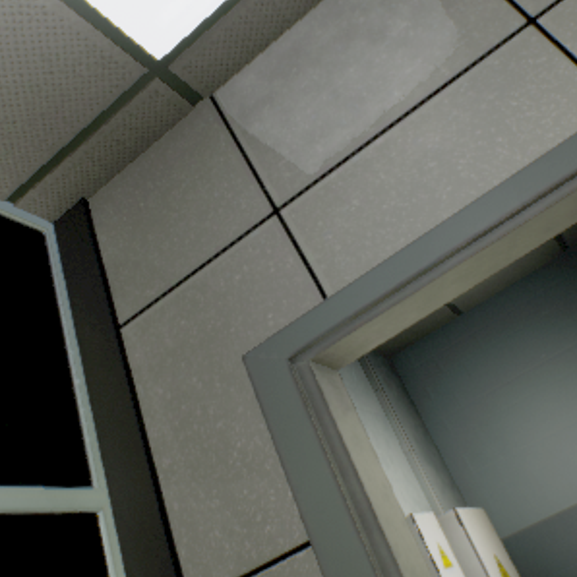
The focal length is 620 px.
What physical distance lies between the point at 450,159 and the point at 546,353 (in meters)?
3.76

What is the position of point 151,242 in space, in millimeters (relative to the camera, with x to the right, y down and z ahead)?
(-547, -188, 2438)

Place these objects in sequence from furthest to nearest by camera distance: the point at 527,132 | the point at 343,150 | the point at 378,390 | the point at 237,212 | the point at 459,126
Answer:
the point at 378,390 → the point at 237,212 → the point at 343,150 → the point at 459,126 → the point at 527,132

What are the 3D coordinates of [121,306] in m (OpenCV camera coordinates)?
(-0.66, 0.06, 2.43)

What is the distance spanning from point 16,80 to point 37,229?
2.48 feet

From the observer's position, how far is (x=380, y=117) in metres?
2.04

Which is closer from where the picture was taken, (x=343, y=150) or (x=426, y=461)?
(x=343, y=150)

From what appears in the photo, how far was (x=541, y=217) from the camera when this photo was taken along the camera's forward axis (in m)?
1.71

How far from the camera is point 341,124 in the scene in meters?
2.11

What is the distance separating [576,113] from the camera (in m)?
1.71

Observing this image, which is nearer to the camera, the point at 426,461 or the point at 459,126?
the point at 459,126

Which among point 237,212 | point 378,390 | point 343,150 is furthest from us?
point 378,390

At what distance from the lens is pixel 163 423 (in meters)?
2.16

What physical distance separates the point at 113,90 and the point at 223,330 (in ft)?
3.34

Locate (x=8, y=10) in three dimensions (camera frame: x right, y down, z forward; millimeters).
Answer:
(-903, -899, 1909)

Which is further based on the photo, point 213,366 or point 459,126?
point 213,366

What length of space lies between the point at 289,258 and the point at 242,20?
94cm

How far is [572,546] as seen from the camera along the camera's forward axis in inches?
186

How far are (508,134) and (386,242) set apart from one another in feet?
1.54

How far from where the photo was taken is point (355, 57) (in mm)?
2163

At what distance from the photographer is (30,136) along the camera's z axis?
2.34m

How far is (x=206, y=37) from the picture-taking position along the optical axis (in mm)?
2265

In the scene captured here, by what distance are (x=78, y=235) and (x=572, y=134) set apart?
195cm
